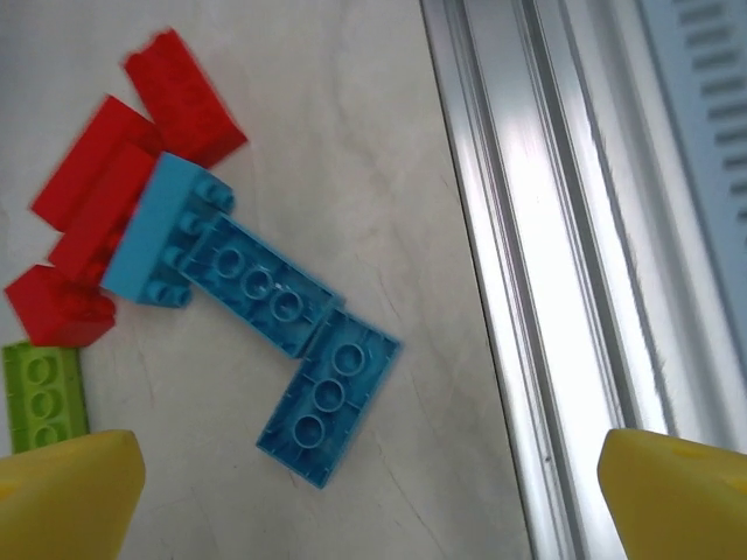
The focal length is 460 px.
> I want to know the distance between the gripper fingertips and the green lego. In mm, please. A rough figure will do.
189
